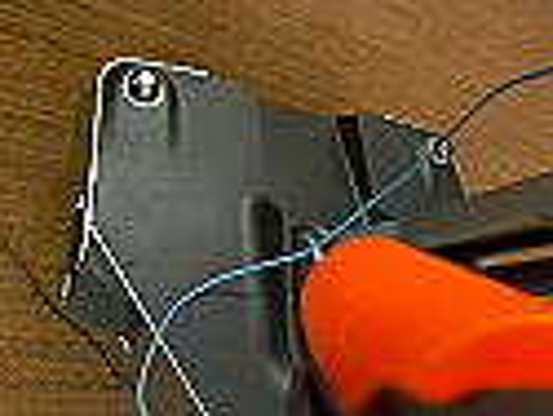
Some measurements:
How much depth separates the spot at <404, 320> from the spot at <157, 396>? Depth difference is 341 mm.
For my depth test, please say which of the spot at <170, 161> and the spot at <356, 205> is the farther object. Looks like the spot at <356, 205>.
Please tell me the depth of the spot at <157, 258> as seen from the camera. Looks like 438 mm.
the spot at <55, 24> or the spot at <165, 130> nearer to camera The spot at <165, 130> is nearer the lens.
